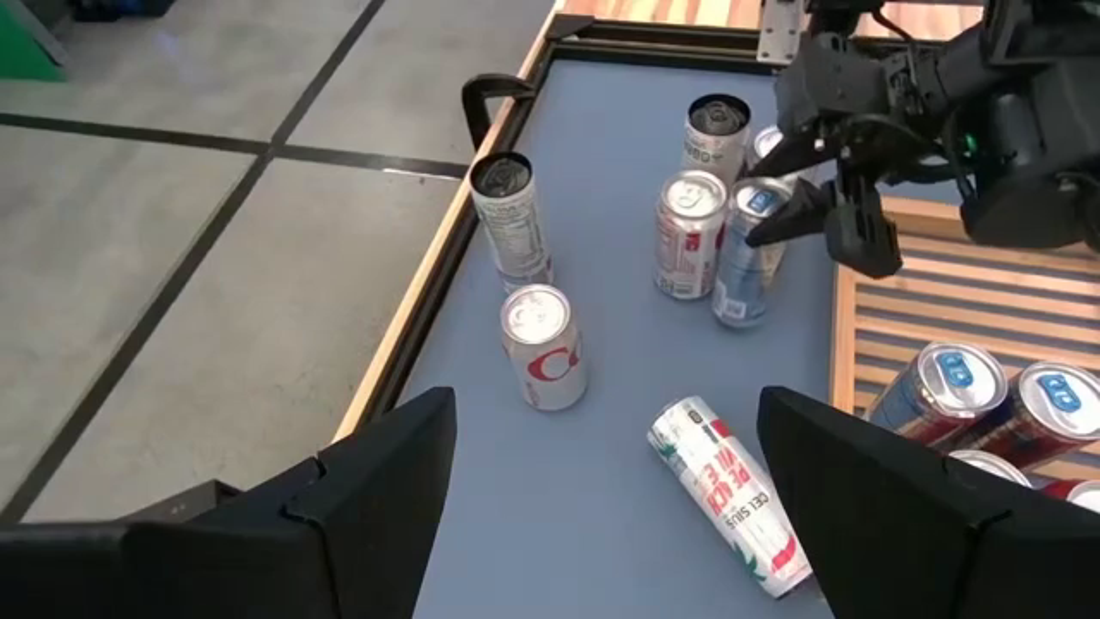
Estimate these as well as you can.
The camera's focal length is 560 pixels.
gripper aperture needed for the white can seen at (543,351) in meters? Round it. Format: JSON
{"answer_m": 0.06}
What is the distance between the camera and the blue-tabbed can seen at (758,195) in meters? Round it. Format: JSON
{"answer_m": 0.43}
